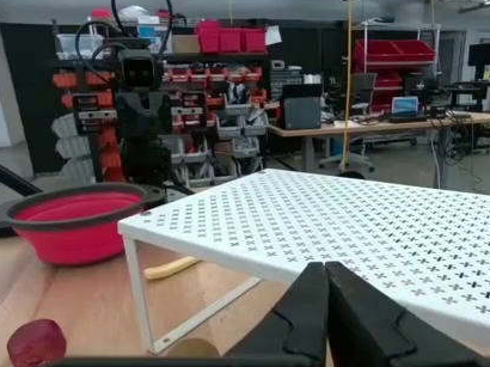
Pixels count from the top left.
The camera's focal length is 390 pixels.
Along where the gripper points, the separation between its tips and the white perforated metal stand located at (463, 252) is 5.1 inches.
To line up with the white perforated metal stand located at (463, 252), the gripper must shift right.
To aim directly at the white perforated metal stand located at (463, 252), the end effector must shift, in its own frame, down.
